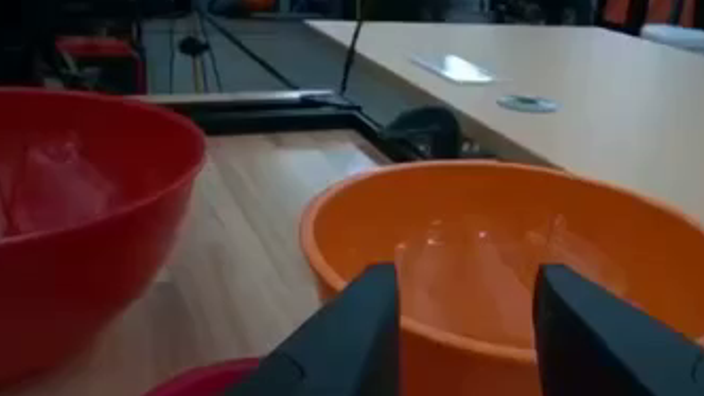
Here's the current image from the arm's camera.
[request] Please give distance of the spot at [353, 66] from the spot at [535, 81]. (in millimetres) A rough figure will do.
[reply] 292
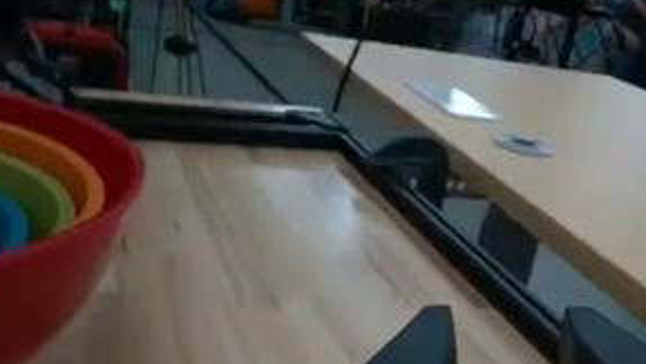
[request] Please give distance of the spot at [369, 206] from the spot at [358, 231]. (in millimetres) A rough figure will do.
[reply] 61
